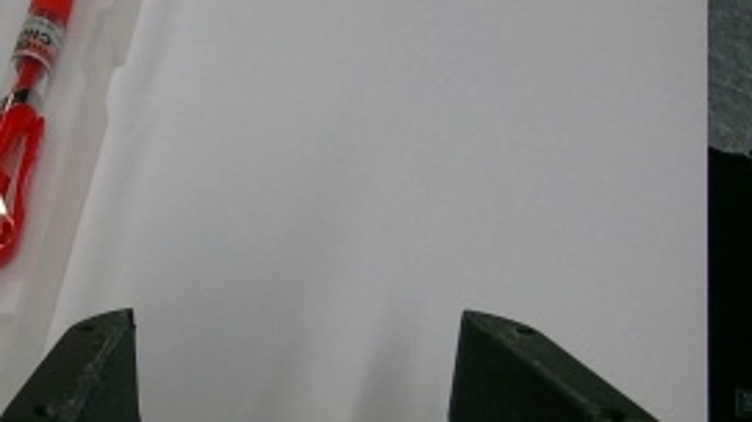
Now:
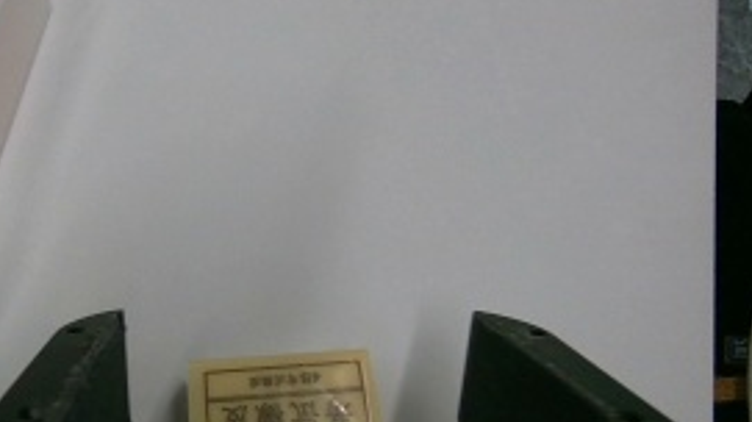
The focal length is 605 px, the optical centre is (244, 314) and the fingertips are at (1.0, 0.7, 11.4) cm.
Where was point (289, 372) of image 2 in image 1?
out of view
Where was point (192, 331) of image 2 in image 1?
[242, 420]
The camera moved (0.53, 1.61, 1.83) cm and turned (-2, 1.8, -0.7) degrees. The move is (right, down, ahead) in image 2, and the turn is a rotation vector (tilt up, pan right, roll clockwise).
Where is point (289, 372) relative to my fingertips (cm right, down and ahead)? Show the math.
In image 1: out of view, so can't triangulate
Estimated depth ~ 10.8 cm
Right of the camera = (x - centre x) * depth / focal length = (289 - 244) * 10.8 / 605 = 0.8 cm
Down from the camera = (y - centre y) * depth / focal length = (372 - 314) * 10.8 / 605 = 1.0 cm
From the fingertips = (right, down, depth) - fingertips = (0.8, 1.0, 10.8) - (1.0, 0.7, 11.4) = (-0.2, 0.3, -0.6) cm
Would the fingertips close on that exact spot? yes
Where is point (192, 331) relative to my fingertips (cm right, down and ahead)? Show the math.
In image 1: (242, 420)
Lens distortion: small
Without the rotation = (242, 420) rotated by (2, -1.8, 0.7) degrees = (222, 398)
Disparity in y = 398 - 331 = 67 px
Pixels from centre = 398 - 314 = 84 px
Depth = (focal length * move down - pixels from centre * move ahead) / disparity = (605 * 1.61 - 84 * 1.83) / 67 = (974.05 - 153.72) / 67 = 820.33 / 67 = 12.2 cm
Right of the camera = (x - centre x) * depth / focal length = (192 - 244) * 12.2 / 605 = -1.0 cm
Down from the camera = (y - centre y) * depth / focal length = (331 - 314) * 12.2 / 605 = 0.3 cm
From the fingertips = (right, down, depth) - fingertips = (-1.0, 0.3, 12.2) - (1.0, 0.7, 11.4) = (-2.0, -0.4, 0.8) cm
Would the fingertips close on that exact spot? maybe
